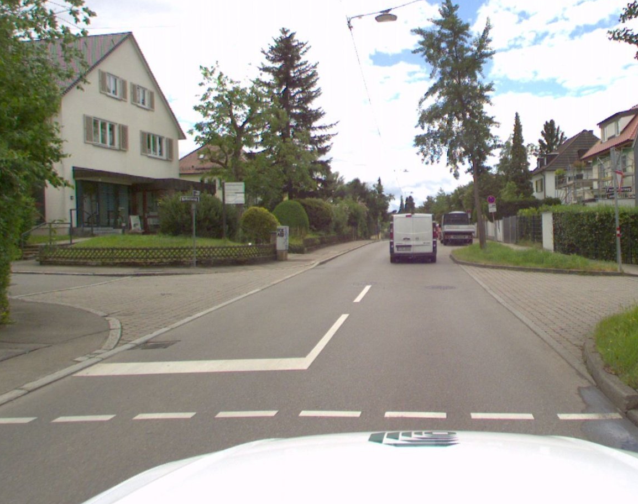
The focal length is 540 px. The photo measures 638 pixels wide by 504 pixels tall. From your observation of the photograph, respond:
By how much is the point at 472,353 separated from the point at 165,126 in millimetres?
32703

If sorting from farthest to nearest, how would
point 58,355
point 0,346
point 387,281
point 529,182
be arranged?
point 529,182, point 387,281, point 0,346, point 58,355

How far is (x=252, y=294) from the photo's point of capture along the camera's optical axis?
42.4 feet

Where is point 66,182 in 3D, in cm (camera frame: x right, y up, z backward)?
(-402, 114, -958)

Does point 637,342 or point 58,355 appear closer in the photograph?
point 637,342

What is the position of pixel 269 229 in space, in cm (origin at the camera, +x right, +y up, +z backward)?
(-220, 116, -2749)

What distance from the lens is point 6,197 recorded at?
870cm

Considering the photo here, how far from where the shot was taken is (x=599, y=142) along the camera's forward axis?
43.2 m

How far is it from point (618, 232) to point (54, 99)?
46.4 feet

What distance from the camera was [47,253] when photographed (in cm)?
860

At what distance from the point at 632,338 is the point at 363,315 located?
4.55m

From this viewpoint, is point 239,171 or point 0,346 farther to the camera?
point 239,171

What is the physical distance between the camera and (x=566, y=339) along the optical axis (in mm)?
6512

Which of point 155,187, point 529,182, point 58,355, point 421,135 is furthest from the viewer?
point 529,182

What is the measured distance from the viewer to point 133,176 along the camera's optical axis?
97.8ft

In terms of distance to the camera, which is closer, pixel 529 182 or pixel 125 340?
pixel 125 340

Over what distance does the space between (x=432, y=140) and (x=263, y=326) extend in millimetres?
15884

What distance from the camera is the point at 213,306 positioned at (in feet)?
35.9

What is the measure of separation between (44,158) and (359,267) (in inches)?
441

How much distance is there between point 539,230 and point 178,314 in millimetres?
19816

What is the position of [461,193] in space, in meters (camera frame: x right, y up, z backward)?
(16.21, 6.47, -57.79)

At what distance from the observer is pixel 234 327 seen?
28.1ft

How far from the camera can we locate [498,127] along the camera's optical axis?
21392mm
